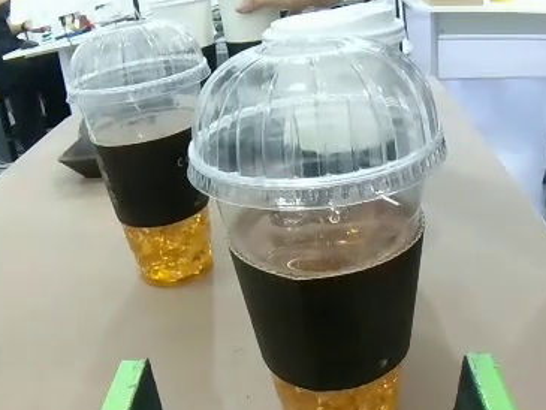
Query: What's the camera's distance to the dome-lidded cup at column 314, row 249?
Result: Approximately 0.170 meters.
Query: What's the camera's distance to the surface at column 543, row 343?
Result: Approximately 0.275 meters.
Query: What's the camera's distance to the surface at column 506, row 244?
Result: Approximately 0.371 meters.
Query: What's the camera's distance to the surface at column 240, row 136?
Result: Approximately 0.167 meters.
